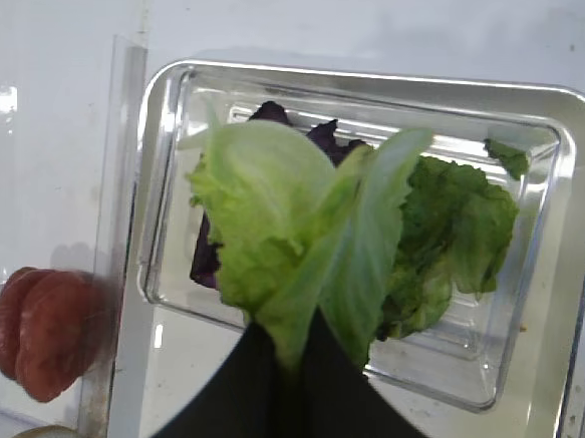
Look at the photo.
Q1. Quick one: the surface at (479, 198) or the surface at (156, 197), which is farther out from the camera? Format: JSON
A1. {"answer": "surface at (156, 197)"}

Q2. Straight-line distance, the surface at (479, 198) to the surface at (156, 197)? (Unit: cm) Format: JSON
A2. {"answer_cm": 20.1}

Q3. How much distance separates the camera from the surface at (283, 46)? (Unit: cm) Format: JSON
A3. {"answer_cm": 29.9}

Q4. The surface at (0, 358) — depth? (Unit: cm) Format: JSON
A4. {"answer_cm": 29.5}

Q5. Verify: the surface at (261, 223) has smaller depth from the camera than the surface at (492, 64). Format: JSON
A5. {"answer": true}

Q6. Compute the depth of the surface at (351, 347) in camera coordinates. (Unit: cm) Format: JSON
A6. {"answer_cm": 11.3}

Q7. Between the surface at (261, 223) and the surface at (283, 46), how far is it? (Unit: cm) Format: JSON
A7. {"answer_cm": 22.1}

